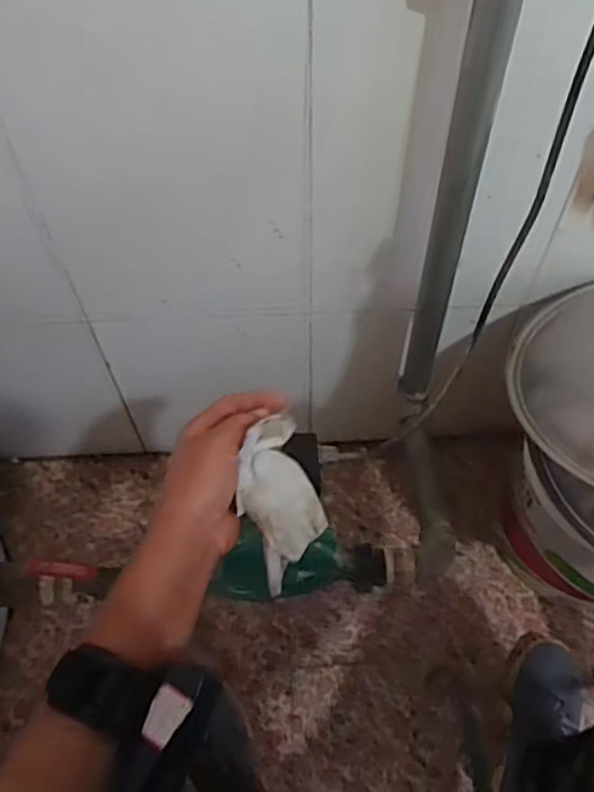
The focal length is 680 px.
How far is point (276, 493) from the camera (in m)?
0.450
